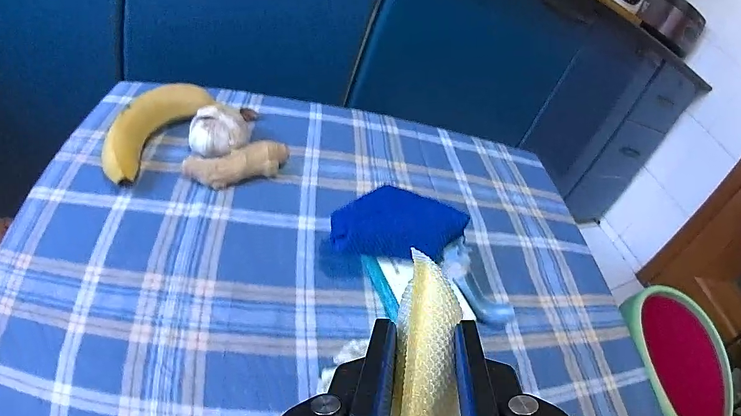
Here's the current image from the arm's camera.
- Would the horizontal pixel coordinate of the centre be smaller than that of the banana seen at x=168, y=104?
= no
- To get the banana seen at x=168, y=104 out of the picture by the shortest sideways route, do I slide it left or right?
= left
